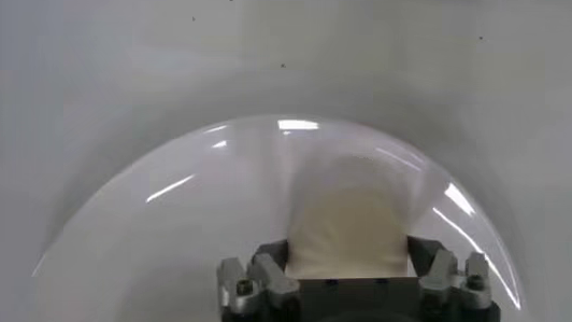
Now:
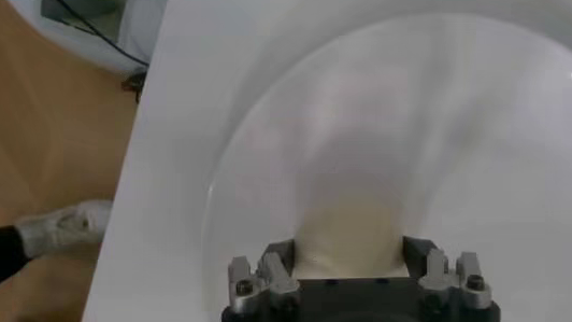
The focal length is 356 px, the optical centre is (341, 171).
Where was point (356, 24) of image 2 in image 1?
[169, 136]
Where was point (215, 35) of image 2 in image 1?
[15, 173]
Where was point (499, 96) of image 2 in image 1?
[323, 185]
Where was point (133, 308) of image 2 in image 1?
out of view
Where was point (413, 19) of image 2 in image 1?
[211, 130]
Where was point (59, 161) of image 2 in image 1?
out of view
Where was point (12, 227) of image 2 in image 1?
out of view
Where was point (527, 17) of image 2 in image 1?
[344, 99]
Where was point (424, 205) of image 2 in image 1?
hidden
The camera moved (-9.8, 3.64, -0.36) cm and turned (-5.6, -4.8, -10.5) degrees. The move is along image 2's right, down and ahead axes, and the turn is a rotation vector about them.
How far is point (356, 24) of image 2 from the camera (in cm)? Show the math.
Match in image 1: (169, 136)
Lens distortion: small
With the camera's turn undone = (169, 136) rotated by (5.6, 4.8, 10.5) degrees = (214, 75)
Disparity in x = 214 - 356 = -142 px
Pixels from centre = 214 - 341 = -127 px
Depth = (focal length * move right - pixels from centre * move ahead) / disparity = (356 * (-9.8) - (-127) * (-0.36)) / (-142) = (-3488.8 - 45.72) / (-142) = -3534.52 / (-142) = 24.9 cm
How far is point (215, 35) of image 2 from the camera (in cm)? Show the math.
Match in image 1: (15, 173)
Lens distortion: small
With the camera's turn undone = (15, 173) rotated by (5.6, 4.8, 10.5) degrees = (70, 86)
Disparity in x = 70 - 215 = -145 px
Pixels from centre = 70 - 341 = -271 px
Depth = (focal length * move right - pixels from centre * move ahead) / disparity = (356 * (-9.8) - (-271) * (-0.36)) / (-145) = (-3488.8 - 97.56) / (-145) = -3586.36 / (-145) = 24.7 cm
